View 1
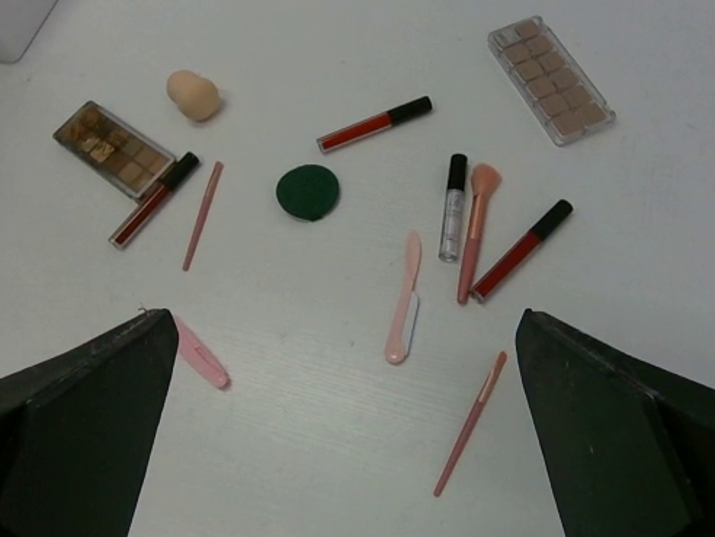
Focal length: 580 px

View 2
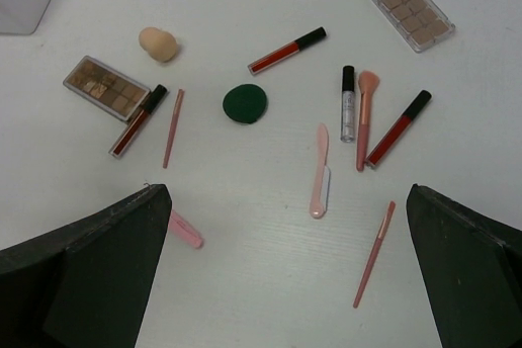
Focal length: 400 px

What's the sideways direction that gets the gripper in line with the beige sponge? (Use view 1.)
Left
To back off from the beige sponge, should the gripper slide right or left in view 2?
Right
